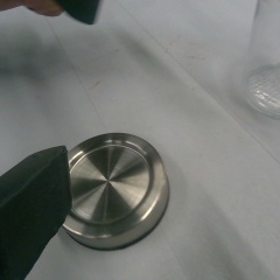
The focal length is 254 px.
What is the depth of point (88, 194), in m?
0.15
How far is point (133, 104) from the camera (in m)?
0.22
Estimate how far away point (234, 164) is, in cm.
17.6
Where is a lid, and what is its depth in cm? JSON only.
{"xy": [115, 188], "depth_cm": 15.0}
